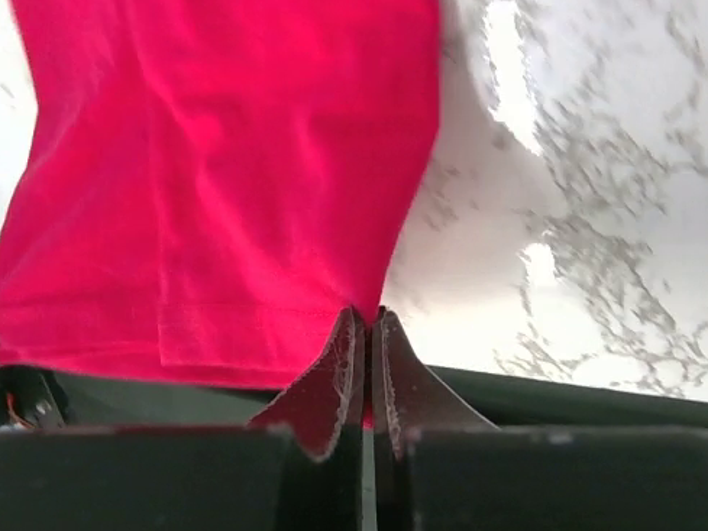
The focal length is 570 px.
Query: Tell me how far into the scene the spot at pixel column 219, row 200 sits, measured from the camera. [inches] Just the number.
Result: 8.1
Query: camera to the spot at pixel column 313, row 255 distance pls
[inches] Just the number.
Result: 7.2
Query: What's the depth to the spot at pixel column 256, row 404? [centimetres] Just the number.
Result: 29.4
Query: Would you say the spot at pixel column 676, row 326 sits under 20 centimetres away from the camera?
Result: yep
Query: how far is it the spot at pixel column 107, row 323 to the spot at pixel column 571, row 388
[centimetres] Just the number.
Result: 17.9
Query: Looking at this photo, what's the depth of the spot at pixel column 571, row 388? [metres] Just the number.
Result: 0.187
